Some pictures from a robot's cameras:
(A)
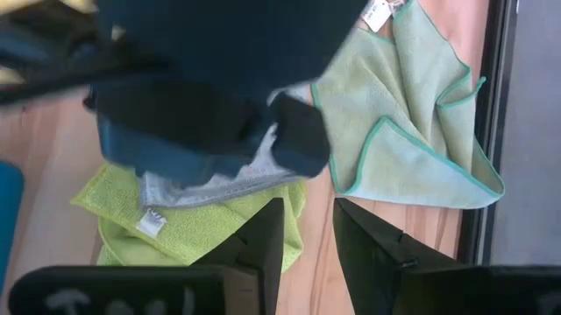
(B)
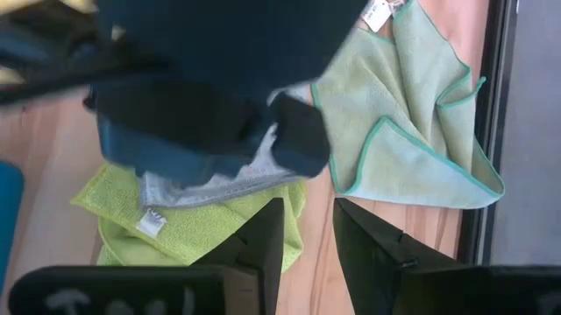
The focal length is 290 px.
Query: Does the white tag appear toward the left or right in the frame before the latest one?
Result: Left
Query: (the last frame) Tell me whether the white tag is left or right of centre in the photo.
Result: Left
